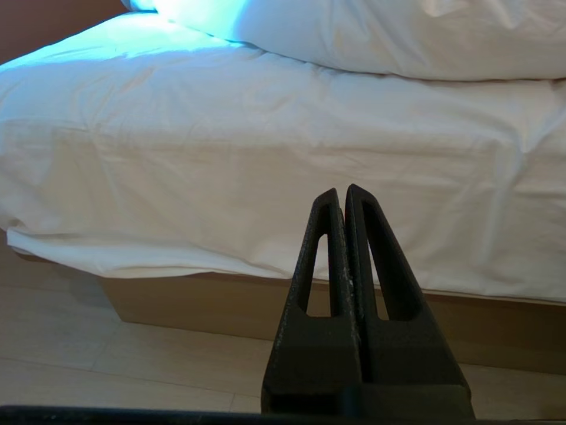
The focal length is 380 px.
Operator: am i right that the surface at x=167, y=167 is further from camera than the surface at x=5, y=161
(yes/no)
Robot: no
Operator: Let me check the distance from the duvet at x=432, y=36 to the surface at x=453, y=235. Reply in plain English.
Robot: About 0.250 m.
Operator: camera to the surface at x=453, y=235 longer than camera to the duvet at x=432, y=36? (yes/no)
Robot: yes
Operator: I want the depth gap: how far behind the surface at x=282, y=268 is the surface at x=26, y=304? Reply in plain English.
Robot: The surface at x=26, y=304 is farther by 0.464 m.
